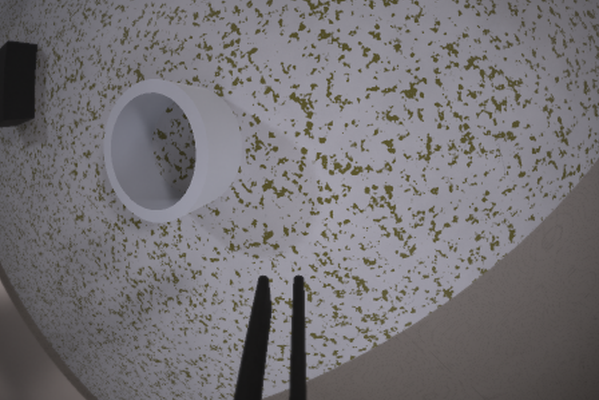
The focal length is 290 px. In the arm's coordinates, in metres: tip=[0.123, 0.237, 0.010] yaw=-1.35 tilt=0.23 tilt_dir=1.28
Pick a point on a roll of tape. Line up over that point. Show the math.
Roll of tape: pixel (138, 155)
Spot straight below the gripper: (316, 225)
Offset right in the picture ≈ -0.138 m
Offset up in the picture ≈ 0.053 m
Picture right, in the arm's axes = (cos(yaw), sin(yaw)) = (cos(-1.35), sin(-1.35)) = (0.219, -0.976)
Picture up, in the arm's axes = (-sin(yaw), cos(yaw)) = (0.976, 0.219)
Move = offset right × picture right + offset up × picture up = -0.138 × (0.219, -0.976) + 0.053 × (0.976, 0.219) = (0.022, 0.146) m
Target = tip + move = (0.123, 0.237) + (0.022, 0.146) = (0.145, 0.383) m
Length of the move = √(0.022² + 0.146²) = 0.148 m
Lined up already (within 0.02 m)? 0.148 ≥ 0.02, so no
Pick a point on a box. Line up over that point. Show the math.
Box: pixel (12, 84)
Spot straight below the gripper: (316, 225)
Offset right in the picture ≈ -0.362 m
Offset up in the picture ≈ 0.152 m
Picture right, in the arm's axes = (cos(yaw), sin(yaw)) = (cos(-1.35), sin(-1.35)) = (0.219, -0.976)
Picture up, in the arm's axes = (-sin(yaw), cos(yaw)) = (0.976, 0.219)
Move = offset right × picture right + offset up × picture up = -0.362 × (0.219, -0.976) + 0.152 × (0.976, 0.219) = (0.069, 0.387) m
Target = tip + move = (0.123, 0.237) + (0.069, 0.387) = (0.192, 0.624) m
Length of the move = √(0.069² + 0.387²) = 0.393 m
Lined up already (within 0.02 m)? 0.393 ≥ 0.02, so no
